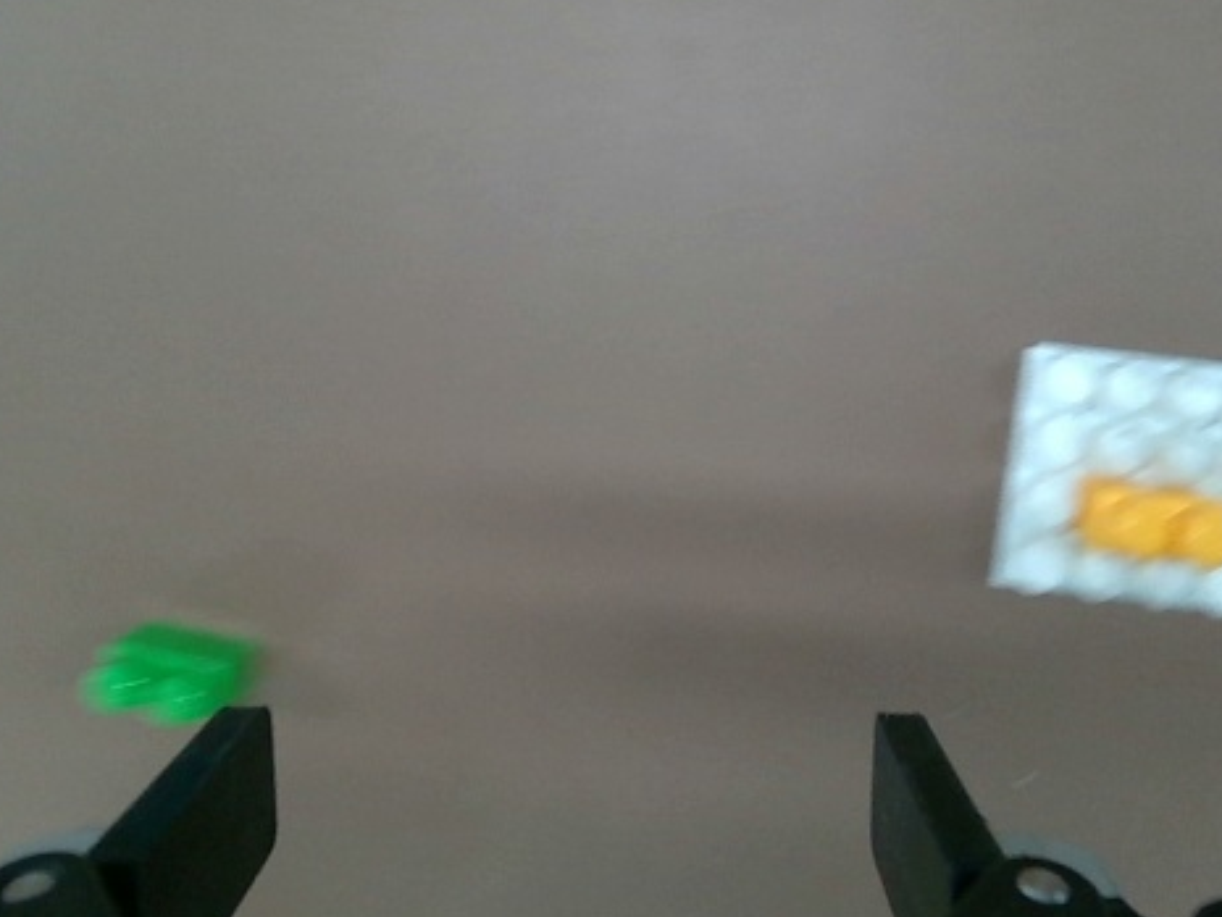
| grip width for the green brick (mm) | 53 |
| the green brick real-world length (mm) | 83 |
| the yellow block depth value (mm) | 479 |
